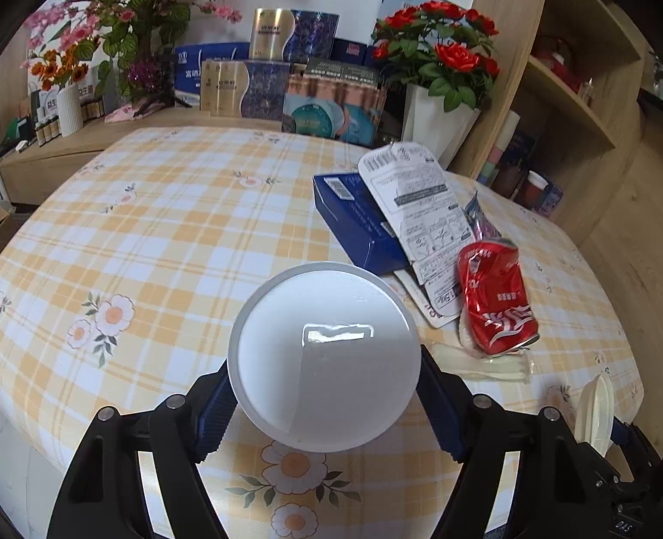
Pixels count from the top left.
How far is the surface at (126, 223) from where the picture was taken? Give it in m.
It's 0.221 metres away.

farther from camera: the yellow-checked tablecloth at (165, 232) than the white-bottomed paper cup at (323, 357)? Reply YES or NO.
YES

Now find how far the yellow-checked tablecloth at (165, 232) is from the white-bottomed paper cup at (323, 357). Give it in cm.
Roughly 22.0 centimetres in a straight line.

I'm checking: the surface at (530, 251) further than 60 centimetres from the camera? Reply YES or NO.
NO

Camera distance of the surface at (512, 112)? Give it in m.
0.420 metres, roughly.

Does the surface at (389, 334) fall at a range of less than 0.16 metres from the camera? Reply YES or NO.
YES

